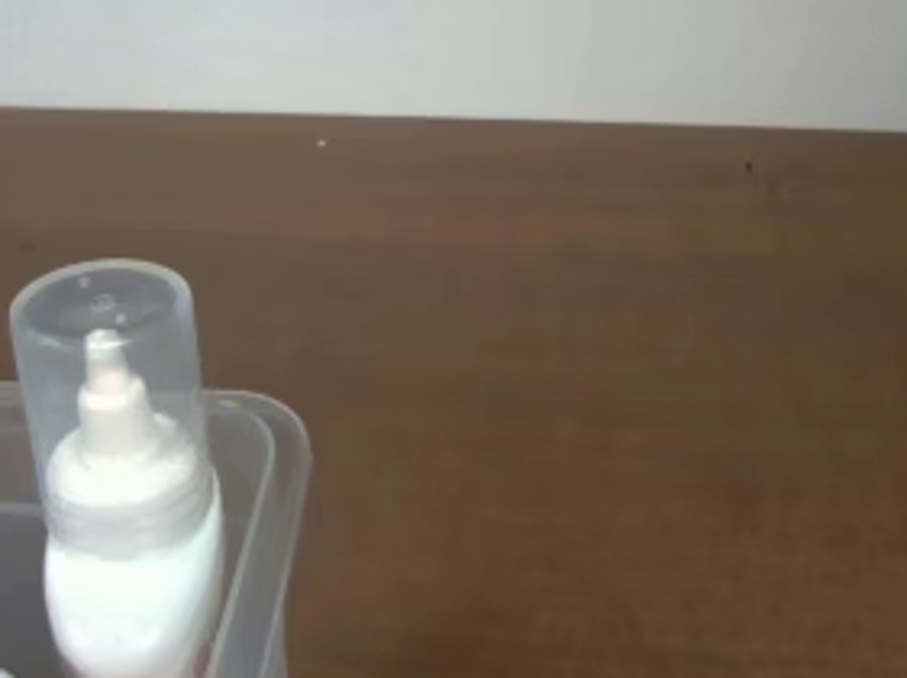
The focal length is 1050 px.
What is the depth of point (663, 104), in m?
0.619
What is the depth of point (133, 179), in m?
0.557
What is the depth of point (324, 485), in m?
0.354
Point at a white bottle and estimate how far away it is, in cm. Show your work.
Pixel: (137, 544)
Endpoints: (46, 590), (221, 590)
Size in the image = 221 − 46 = 175 px
True size ≈ 3.0 cm
Depth = focal length × true size ÷ size in the image = 1050 × 3.0 ÷ 175 = 18.0 cm
